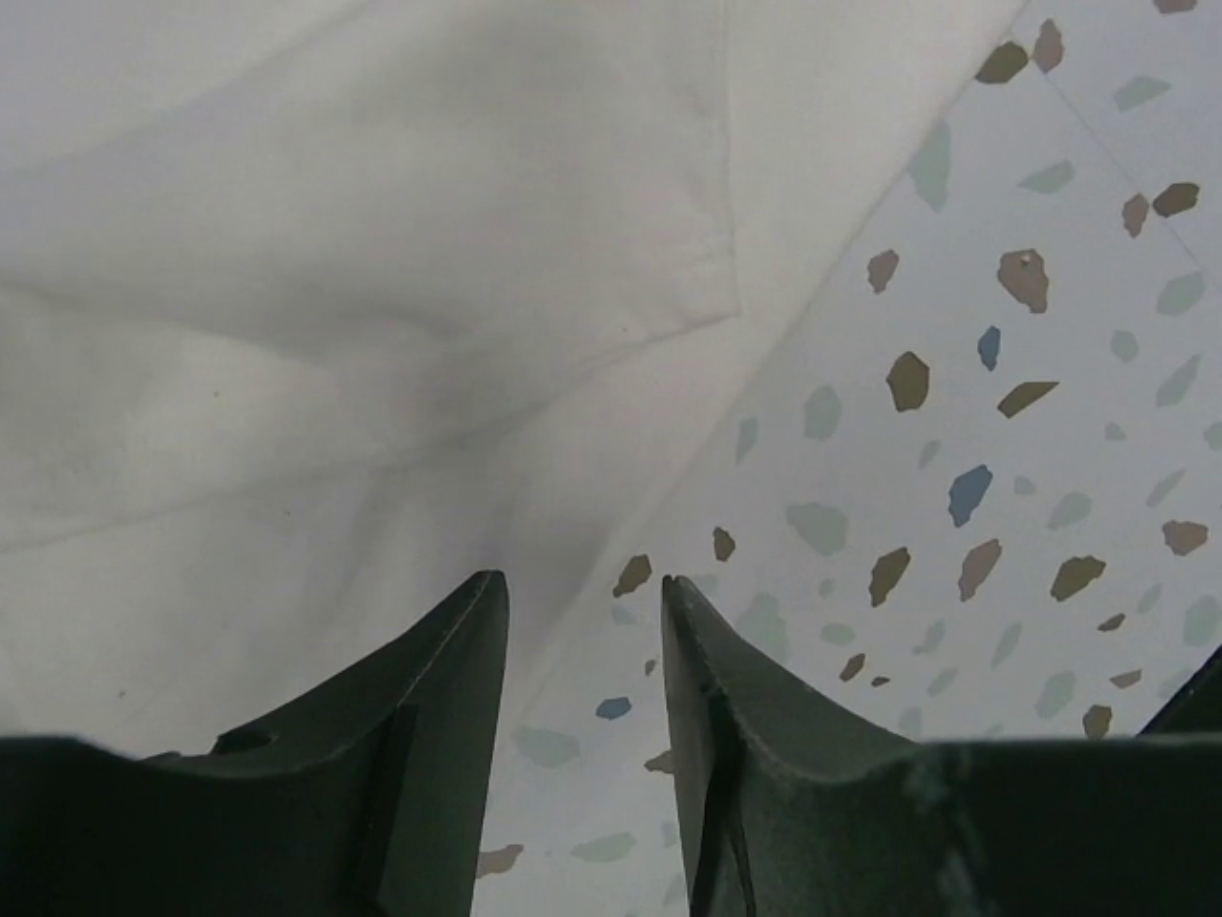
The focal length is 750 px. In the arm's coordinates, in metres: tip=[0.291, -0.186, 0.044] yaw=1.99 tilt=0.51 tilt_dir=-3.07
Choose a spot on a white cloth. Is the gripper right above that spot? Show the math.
White cloth: pixel (337, 253)
Going straight down, the gripper lands at: (559, 512)
Error right in the picture ≈ -0.044 m
Error up in the picture ≈ 0.061 m
Picture right, in the arm's axes = (cos(yaw), sin(yaw)) = (cos(1.99), sin(1.99)) = (-0.407, 0.913)
Picture up, in the arm's axes = (-sin(yaw), cos(yaw)) = (-0.913, -0.407)
Move = error right × picture right + error up × picture up = -0.044 × (-0.407, 0.913) + 0.061 × (-0.913, -0.407) = (-0.038, -0.065) m
Target = tip + move = (0.291, -0.186) + (-0.038, -0.065) = (0.253, -0.251) m
Length of the move = √((-0.038)² + (-0.065)²) = 0.075 m
Lined up (within 0.02 m)? 0.075 ≥ 0.02, so no
